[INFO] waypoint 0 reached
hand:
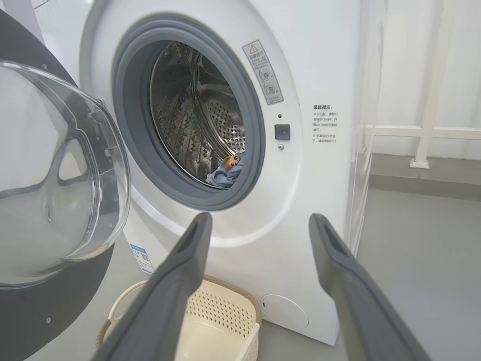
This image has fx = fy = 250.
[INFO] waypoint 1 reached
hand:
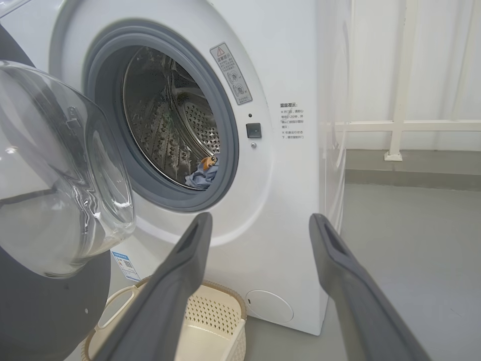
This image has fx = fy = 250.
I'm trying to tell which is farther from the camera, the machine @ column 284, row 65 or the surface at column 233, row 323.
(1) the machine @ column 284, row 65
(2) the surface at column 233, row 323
(2)
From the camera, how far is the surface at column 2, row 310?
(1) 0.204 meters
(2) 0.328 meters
(1)
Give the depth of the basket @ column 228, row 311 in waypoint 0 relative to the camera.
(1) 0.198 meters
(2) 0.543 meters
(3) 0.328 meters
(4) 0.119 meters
(2)
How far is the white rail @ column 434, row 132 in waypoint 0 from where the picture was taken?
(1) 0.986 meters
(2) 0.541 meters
(1)
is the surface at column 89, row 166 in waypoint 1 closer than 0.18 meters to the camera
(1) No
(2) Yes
(1)
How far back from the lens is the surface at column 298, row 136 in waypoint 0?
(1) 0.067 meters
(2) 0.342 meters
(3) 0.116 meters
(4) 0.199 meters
(2)
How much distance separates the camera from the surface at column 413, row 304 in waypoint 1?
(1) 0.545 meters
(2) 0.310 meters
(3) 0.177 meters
(1)
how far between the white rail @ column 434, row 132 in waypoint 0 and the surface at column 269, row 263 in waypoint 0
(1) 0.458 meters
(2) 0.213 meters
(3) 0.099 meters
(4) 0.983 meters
(4)
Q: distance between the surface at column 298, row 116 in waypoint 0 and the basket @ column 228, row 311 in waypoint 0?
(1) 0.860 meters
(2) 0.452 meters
(2)
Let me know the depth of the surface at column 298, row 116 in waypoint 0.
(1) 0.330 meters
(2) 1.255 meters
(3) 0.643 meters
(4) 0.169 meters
(1)
